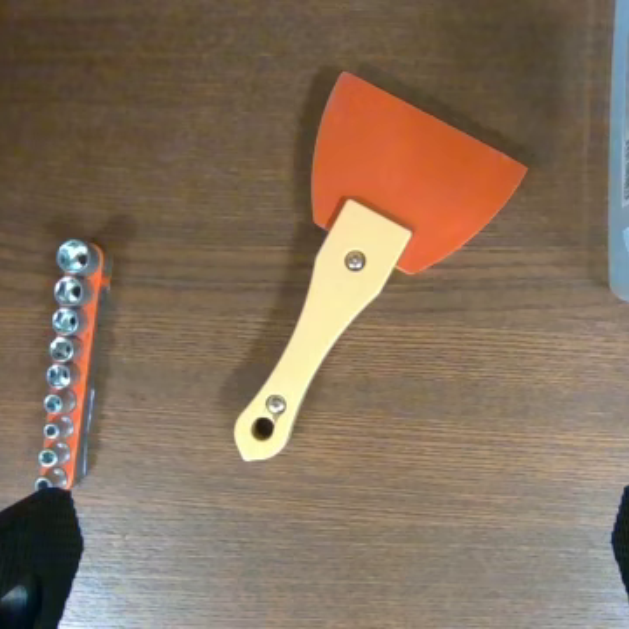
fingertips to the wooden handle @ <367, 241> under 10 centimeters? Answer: No.
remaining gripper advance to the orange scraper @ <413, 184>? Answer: The orange scraper @ <413, 184>: 0.193 meters.
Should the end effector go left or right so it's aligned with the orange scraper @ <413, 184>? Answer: It's right for the orange scraper @ <413, 184>.
